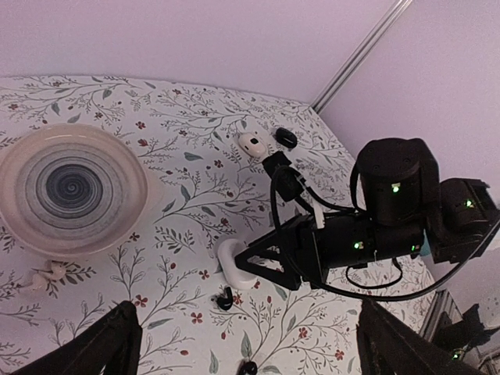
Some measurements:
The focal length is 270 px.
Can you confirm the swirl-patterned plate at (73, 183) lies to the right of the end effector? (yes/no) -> No
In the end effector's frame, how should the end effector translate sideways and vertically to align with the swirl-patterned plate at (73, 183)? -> Shift 8 in to the left and 1 in down.
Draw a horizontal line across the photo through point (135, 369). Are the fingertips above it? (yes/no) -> Yes.
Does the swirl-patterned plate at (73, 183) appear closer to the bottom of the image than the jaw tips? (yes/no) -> No.
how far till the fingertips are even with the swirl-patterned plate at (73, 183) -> Around 7 in to go.
